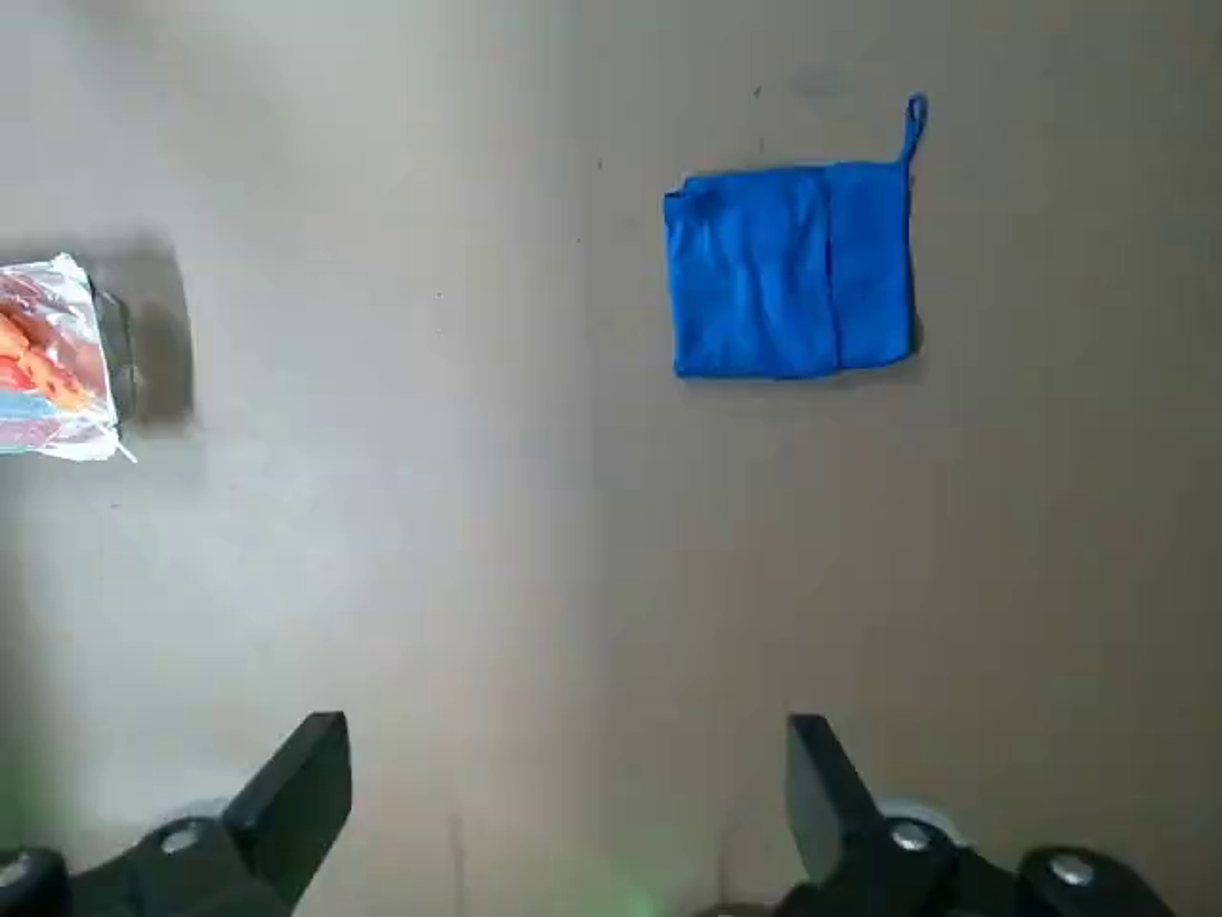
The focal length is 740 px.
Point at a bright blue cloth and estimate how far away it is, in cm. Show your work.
Position in the image: (791, 276)
Edge pixels: (667, 249), (907, 233)
Apparent span = sqrt((907 - 667)^2 + (249 - 233)^2) = 241 px
True span: about 17.1 cm
Depth = focal length * true span / apparent span = 740 * 17.1 / 241 = 52.5 cm
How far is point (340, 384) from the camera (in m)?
0.59
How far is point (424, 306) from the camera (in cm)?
57.3
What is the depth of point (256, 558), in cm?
62.8
